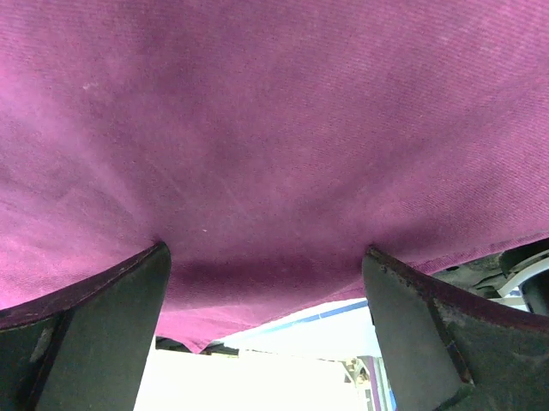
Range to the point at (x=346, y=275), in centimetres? 15.3 cm
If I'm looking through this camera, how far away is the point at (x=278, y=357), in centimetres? 39.5 cm
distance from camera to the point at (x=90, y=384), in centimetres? 8.4 cm
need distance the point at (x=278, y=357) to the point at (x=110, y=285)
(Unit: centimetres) 34.3 cm
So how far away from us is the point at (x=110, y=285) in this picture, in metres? 0.094 m
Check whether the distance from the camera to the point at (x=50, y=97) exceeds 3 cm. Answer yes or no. yes
